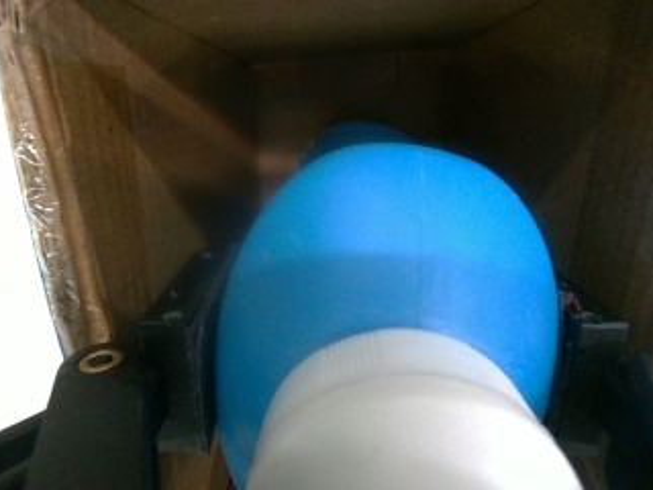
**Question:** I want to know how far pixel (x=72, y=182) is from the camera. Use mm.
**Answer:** 64mm

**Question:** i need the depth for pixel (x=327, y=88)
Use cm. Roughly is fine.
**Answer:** 21cm

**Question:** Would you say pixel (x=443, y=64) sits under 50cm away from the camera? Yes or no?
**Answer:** yes

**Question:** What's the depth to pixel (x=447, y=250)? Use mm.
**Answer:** 61mm

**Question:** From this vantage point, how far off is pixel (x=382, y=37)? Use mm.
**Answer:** 158mm

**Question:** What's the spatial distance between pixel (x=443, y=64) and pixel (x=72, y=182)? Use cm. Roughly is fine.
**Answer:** 18cm

